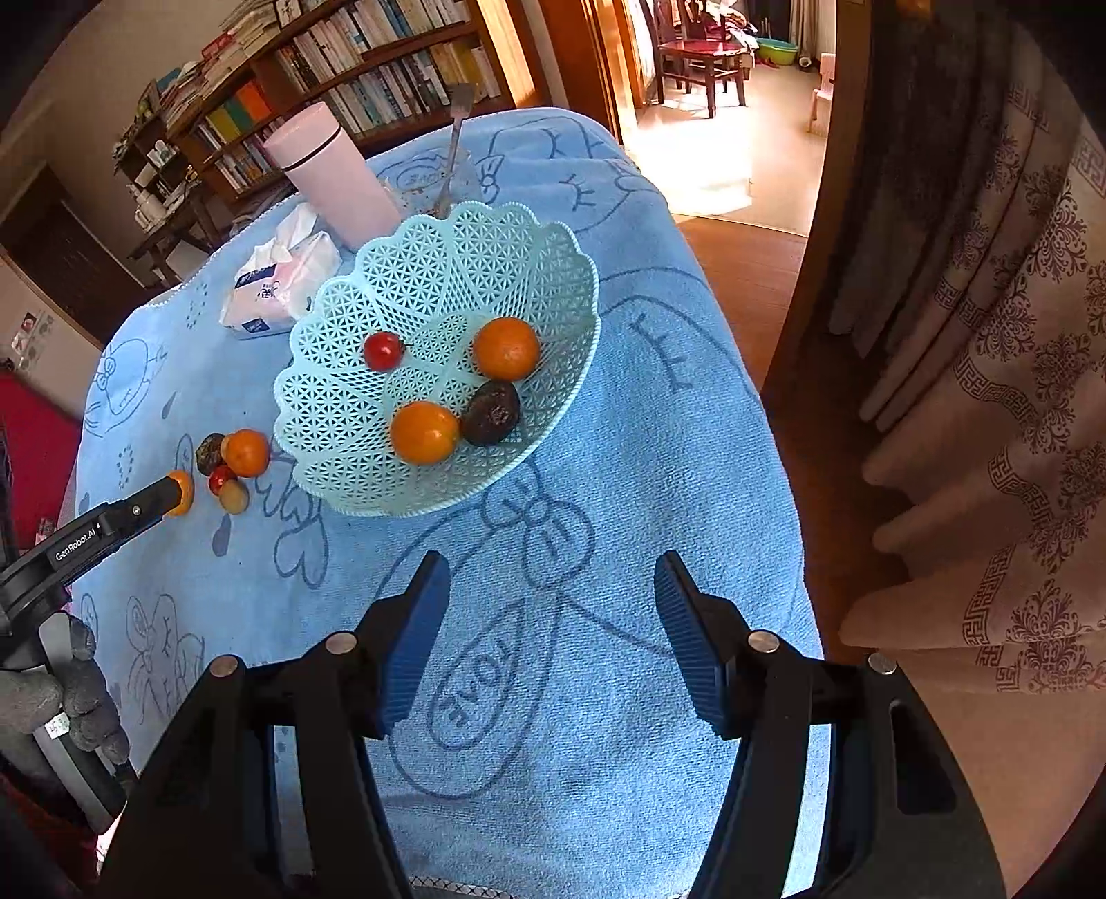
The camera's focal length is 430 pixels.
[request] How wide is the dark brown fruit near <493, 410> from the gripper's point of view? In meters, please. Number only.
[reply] 0.039
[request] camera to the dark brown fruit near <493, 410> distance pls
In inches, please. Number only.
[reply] 8.7
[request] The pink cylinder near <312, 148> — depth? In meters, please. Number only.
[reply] 0.237
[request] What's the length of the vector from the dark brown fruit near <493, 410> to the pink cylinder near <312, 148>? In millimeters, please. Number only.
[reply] 276
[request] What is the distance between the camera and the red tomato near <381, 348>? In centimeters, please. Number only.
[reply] 26.7
